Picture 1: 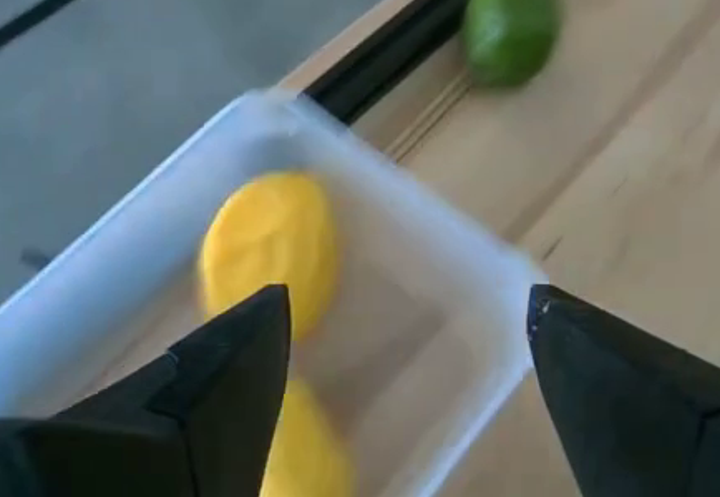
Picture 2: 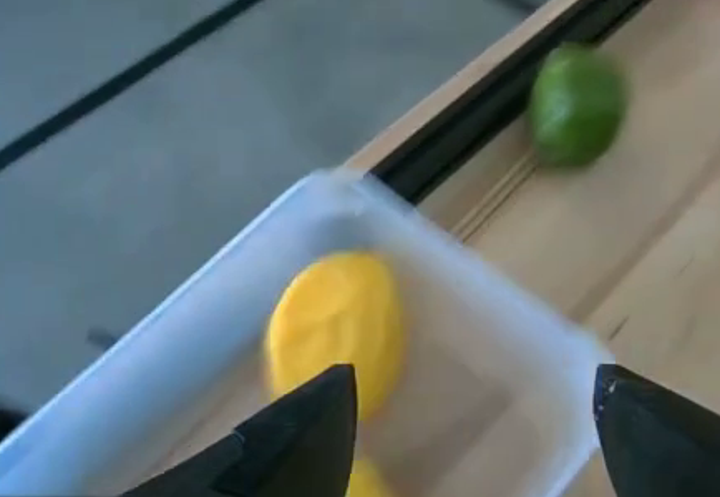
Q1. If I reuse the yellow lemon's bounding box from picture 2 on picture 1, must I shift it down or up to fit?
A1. up

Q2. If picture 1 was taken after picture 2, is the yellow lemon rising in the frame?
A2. yes

